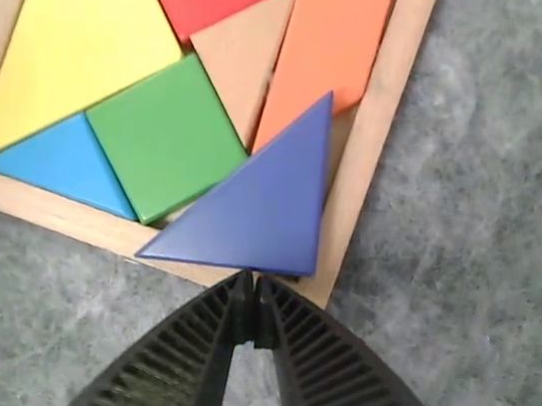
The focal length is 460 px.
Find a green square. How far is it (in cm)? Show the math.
Position in the image: (165, 132)
Edge pixels: (140, 82), (197, 195)
Span in pixels = sqrt((197 - 140)^2 + (195 - 82)^2) = 127 px
True span: about 3.6 cm
Distance from the camera = focal length * true span / span in pixels = 460 * 3.6 / 127 = 13.0 cm
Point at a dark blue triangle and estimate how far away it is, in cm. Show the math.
Position in the image: (256, 222)
Edge pixels: (233, 173), (314, 272)
Span in pixels = sqrt((314 - 233)^2 + (272 - 173)^2) = 128 px
True span: about 3.4 cm
Distance from the camera = focal length * true span / span in pixels = 460 * 3.4 / 128 = 12.2 cm
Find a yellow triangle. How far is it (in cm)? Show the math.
Position in the image: (92, 33)
Edge pixels: (25, 0), (79, 110)
Span in pixels = sqrt((79 - 25)^2 + (110 - 0)^2) = 123 px
True span: about 3.7 cm
Distance from the camera = focal length * true span / span in pixels = 460 * 3.7 / 123 = 13.8 cm
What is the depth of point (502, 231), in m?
0.131
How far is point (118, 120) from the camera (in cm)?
13.1
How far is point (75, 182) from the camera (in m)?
0.133
